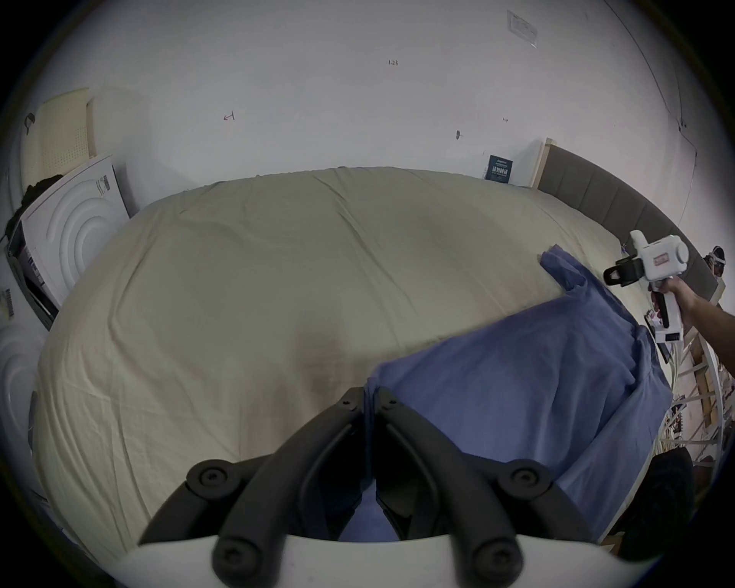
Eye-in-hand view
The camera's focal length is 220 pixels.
Looking through the camera, point column 279, row 442 is about 13.9 cm away.
The segment joining point column 497, row 193 and point column 454, row 226 has a length of 47.1 cm.
Of point column 406, row 155 and point column 497, row 193, nearest the camera position is point column 497, row 193.
The depth of point column 369, row 264 is 29.9 cm.
The depth of point column 557, row 336 is 19.2 cm.
Point column 251, row 331 sits 20.9 cm from the camera.
From the viewpoint of this photo, point column 454, row 226 is 40.6 cm away.
The distance separating point column 557, row 336 and point column 279, row 442 is roughly 30.9 cm.
